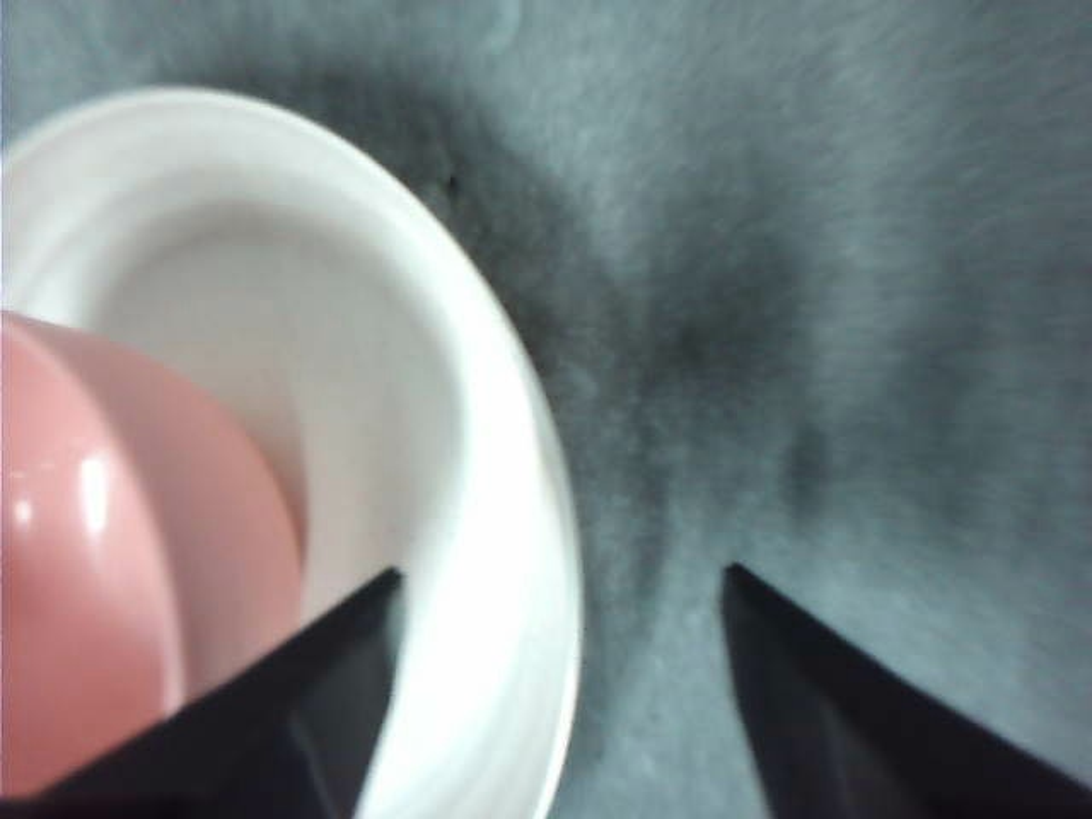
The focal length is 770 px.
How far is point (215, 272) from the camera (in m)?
0.199
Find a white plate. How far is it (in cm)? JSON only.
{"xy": [202, 229], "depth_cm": 19.8}
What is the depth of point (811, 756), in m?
0.088
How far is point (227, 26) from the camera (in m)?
0.199
